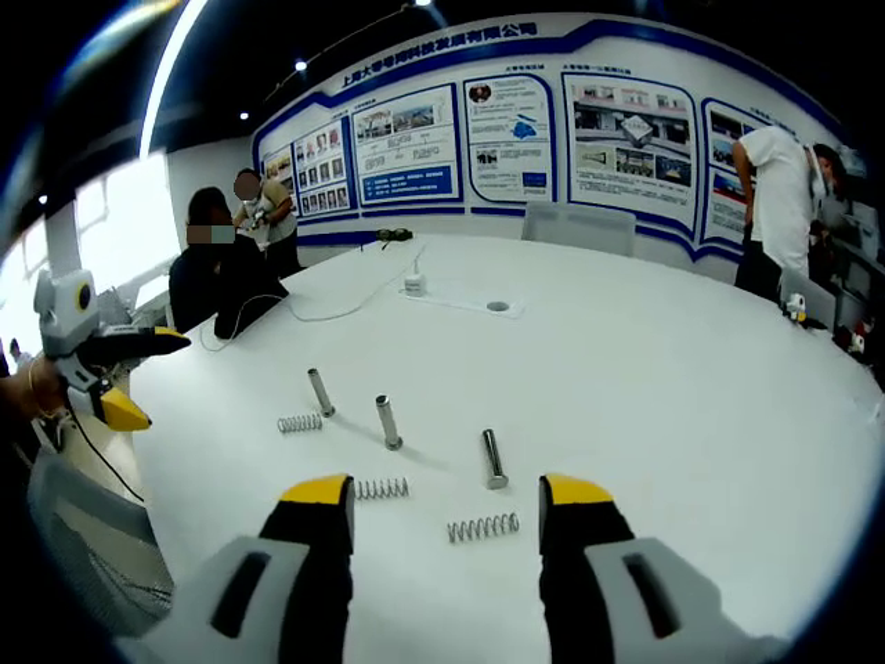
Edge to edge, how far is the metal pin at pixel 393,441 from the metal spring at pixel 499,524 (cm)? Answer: 9 centimetres
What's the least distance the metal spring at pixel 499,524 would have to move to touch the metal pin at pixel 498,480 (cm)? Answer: 3 centimetres
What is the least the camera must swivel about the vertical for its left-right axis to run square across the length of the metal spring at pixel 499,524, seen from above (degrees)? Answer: 89°
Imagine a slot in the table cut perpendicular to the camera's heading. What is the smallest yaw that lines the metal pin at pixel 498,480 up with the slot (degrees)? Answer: 89°
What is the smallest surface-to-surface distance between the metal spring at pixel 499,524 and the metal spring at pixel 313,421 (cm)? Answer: 17 centimetres
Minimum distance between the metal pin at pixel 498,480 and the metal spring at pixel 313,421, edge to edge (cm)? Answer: 17 centimetres
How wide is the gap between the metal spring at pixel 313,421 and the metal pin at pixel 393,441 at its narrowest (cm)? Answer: 8 centimetres
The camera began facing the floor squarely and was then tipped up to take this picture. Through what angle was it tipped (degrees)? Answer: 61°
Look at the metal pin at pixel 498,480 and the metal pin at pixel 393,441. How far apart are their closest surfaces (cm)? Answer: 7 centimetres
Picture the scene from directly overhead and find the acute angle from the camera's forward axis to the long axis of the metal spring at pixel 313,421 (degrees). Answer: 79°
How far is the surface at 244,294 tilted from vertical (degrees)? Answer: 20°
